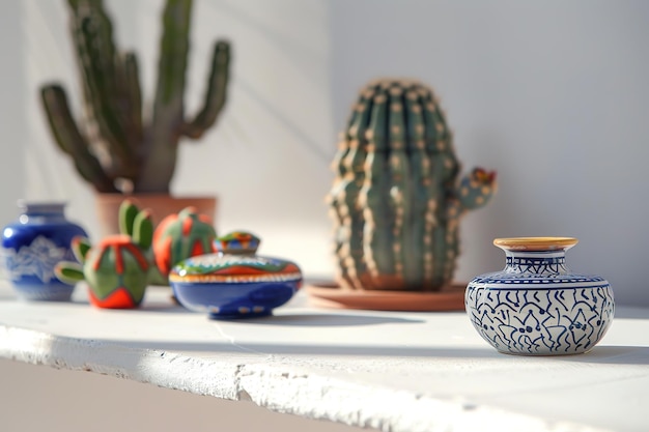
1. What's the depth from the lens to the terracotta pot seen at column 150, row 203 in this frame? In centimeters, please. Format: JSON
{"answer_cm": 157.1}
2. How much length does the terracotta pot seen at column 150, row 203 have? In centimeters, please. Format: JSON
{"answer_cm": 12.2}
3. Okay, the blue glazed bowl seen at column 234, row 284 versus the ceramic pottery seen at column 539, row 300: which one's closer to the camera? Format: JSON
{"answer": "ceramic pottery"}
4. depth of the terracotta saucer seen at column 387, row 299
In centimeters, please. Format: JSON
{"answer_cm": 127.4}
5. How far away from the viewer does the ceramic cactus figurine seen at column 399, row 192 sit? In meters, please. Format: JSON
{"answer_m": 1.277}
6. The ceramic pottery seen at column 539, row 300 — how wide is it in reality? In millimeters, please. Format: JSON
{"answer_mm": 97}
